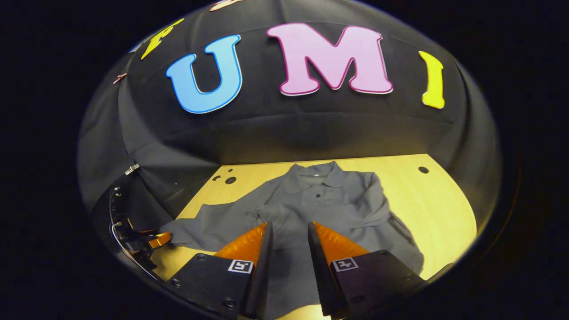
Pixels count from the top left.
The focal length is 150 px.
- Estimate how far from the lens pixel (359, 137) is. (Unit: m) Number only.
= 0.462
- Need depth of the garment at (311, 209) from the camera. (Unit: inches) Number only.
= 14.8
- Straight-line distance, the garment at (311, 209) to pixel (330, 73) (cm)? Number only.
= 43.6
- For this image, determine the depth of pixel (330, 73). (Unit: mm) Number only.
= 303
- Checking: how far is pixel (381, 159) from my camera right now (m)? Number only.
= 0.513
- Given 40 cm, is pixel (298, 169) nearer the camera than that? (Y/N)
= N
